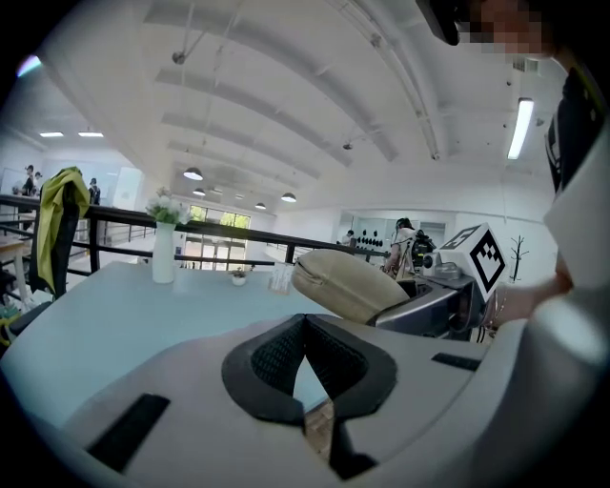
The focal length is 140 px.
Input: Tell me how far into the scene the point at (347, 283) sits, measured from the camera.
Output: ~0.13 m.
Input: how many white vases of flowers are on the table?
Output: just one
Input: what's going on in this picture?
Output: a gripper with dark jaws is held over a pale blue table with a white vase of flowers and a tan rounded object, in a big white room with people in the background.
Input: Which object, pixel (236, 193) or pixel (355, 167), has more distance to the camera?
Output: Pixel (236, 193).
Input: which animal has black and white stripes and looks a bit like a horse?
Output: that's a zebra.
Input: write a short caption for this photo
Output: a wide-angle view past a gripper's jaws toward a pale table in a bright, white room.
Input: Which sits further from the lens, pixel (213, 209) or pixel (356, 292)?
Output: Pixel (213, 209).
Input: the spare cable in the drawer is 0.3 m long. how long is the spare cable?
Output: 0.3 m
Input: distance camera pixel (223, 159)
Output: ~4.40 m.
